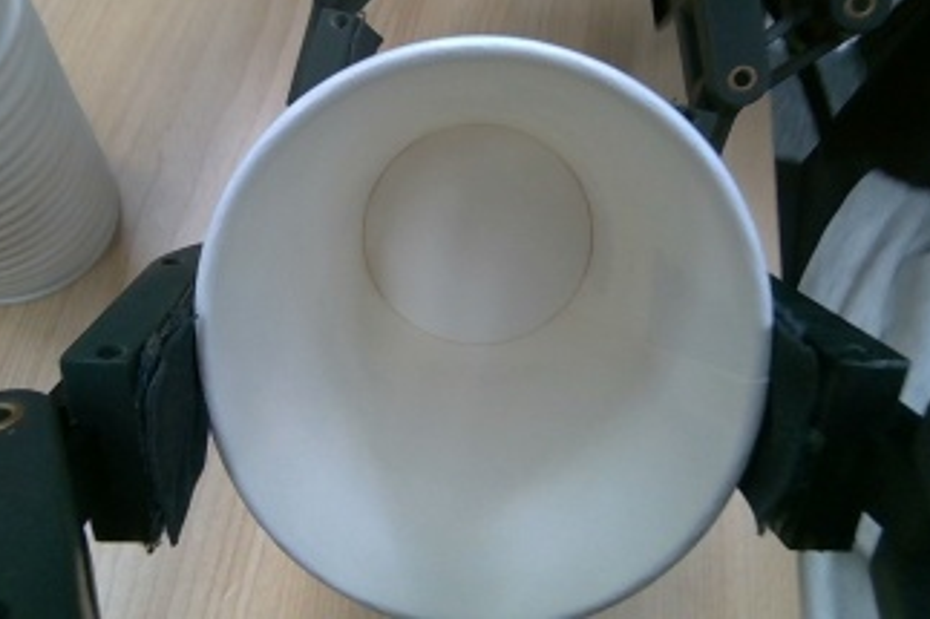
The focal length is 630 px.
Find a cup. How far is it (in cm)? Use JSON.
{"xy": [482, 318], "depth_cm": 15.1}
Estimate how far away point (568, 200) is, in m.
0.134
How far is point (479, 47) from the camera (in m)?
0.070
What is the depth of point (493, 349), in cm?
14.8
